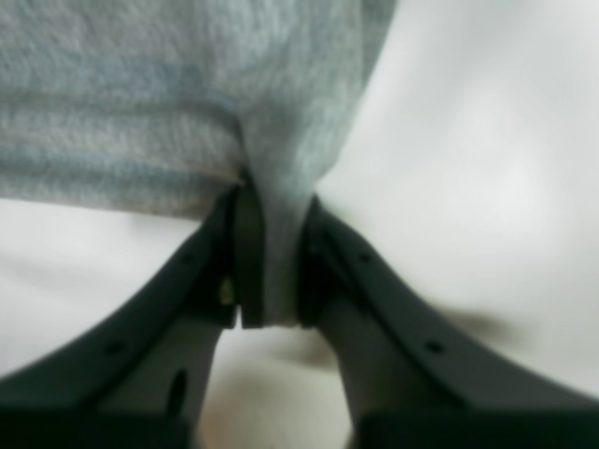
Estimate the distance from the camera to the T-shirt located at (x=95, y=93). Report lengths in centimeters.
about 12 centimetres

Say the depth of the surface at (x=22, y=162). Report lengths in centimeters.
about 13 centimetres

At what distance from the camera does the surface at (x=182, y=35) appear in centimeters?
about 11 centimetres

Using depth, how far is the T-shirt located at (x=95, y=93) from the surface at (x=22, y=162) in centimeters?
about 4 centimetres

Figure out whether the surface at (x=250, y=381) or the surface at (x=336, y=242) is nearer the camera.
the surface at (x=336, y=242)

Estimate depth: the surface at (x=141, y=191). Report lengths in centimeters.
about 12 centimetres

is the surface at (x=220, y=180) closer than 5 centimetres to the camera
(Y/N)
N

